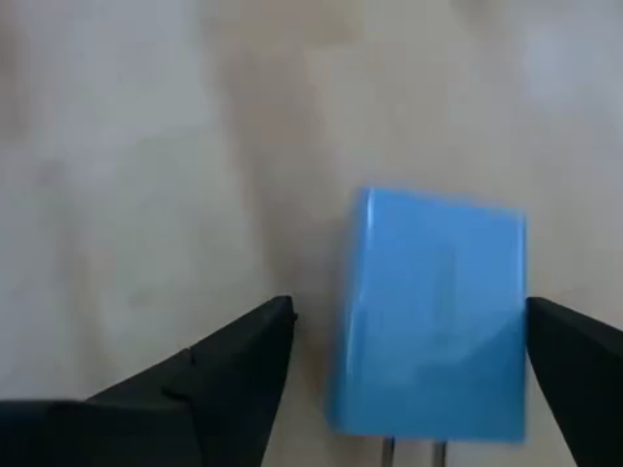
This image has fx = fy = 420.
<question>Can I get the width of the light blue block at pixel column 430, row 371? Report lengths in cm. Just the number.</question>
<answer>4.2</answer>
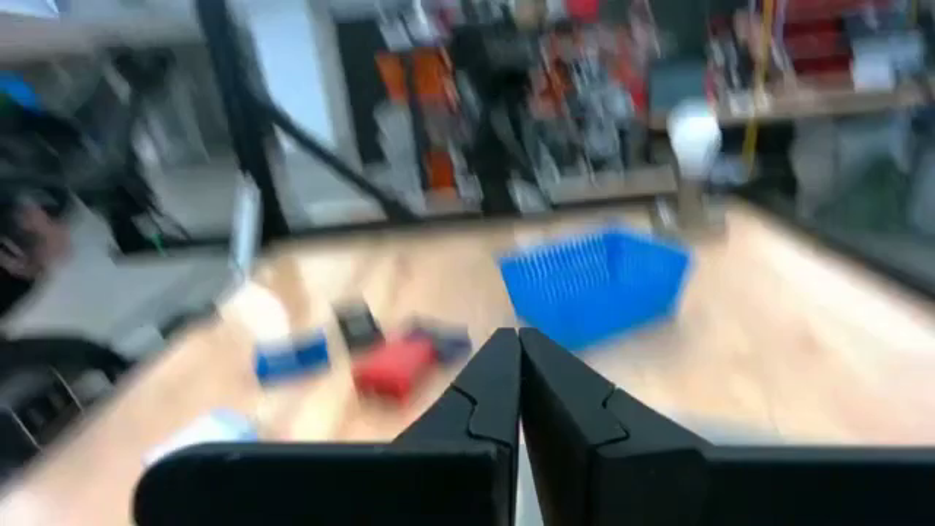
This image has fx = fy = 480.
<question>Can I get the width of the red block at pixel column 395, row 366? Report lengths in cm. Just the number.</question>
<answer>6.3</answer>
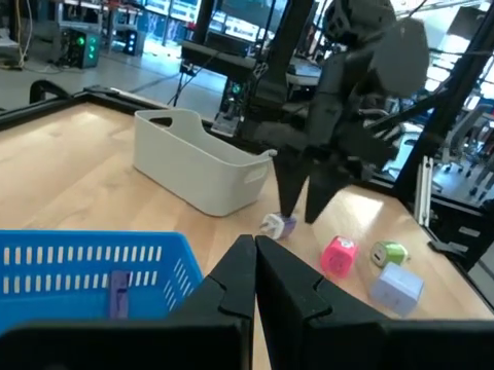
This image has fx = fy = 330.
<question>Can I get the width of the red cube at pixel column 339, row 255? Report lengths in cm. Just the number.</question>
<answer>3.5</answer>
